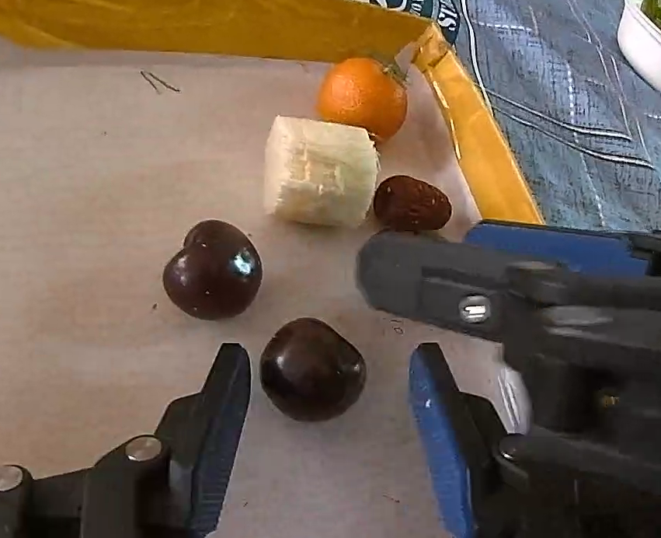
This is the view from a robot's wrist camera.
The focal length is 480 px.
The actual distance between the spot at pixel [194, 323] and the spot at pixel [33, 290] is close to 0.052 m.
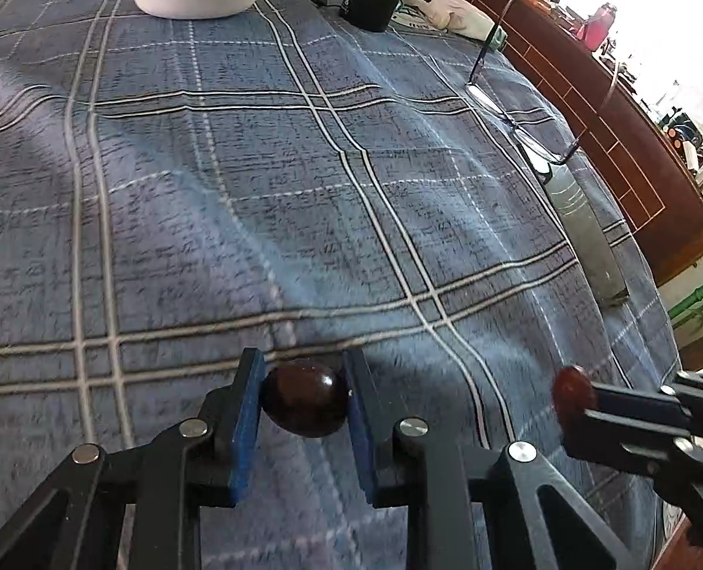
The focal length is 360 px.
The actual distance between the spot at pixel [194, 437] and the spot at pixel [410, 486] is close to 0.050 m.
